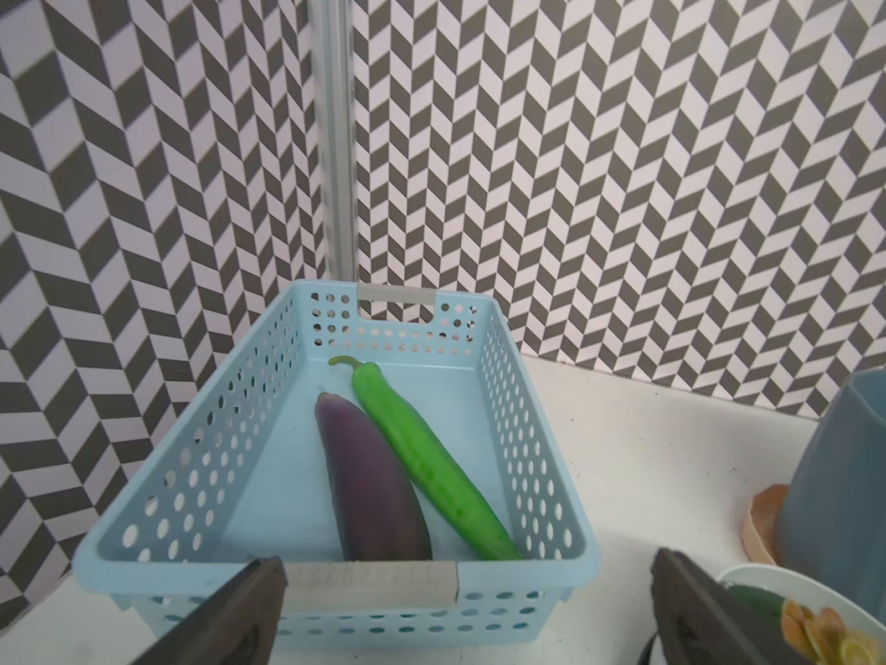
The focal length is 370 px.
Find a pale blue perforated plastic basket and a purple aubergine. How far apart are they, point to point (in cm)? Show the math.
Pale blue perforated plastic basket: pixel (226, 497), depth ≈ 25.2 cm
Purple aubergine: pixel (373, 497), depth ≈ 23.8 cm
Gap across the image ≈ 10.3 cm
Depth gap = 25.2 - 23.8 = 1.4 cm
Total distance = √(gap across the image² + depth gap²) = √(10.3² + 1.4²) = 10.4 cm
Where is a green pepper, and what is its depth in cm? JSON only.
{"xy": [432, 467], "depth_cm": 27.8}
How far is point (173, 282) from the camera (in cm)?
29.4
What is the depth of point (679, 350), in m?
0.46
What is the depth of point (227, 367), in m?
0.25
